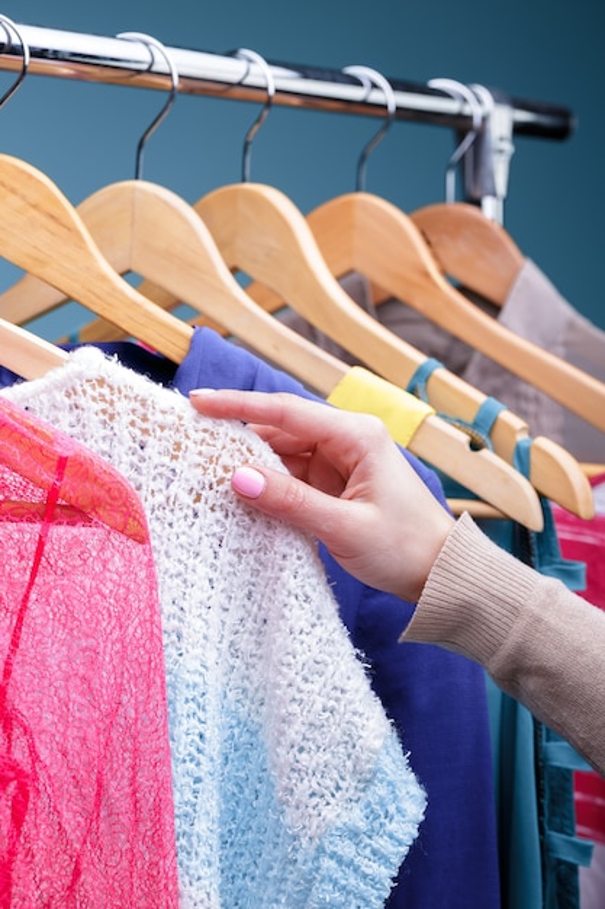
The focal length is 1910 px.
Measured from the camera, the wooden hanger located at [334, 314] is 116.2 centimeters away.
In real life, the hanger metal hook located at [170, 98] is about 8.3 centimeters long.
The span of the hanger metal hook located at [170, 98] from edge to edge is 4.7 centimeters.
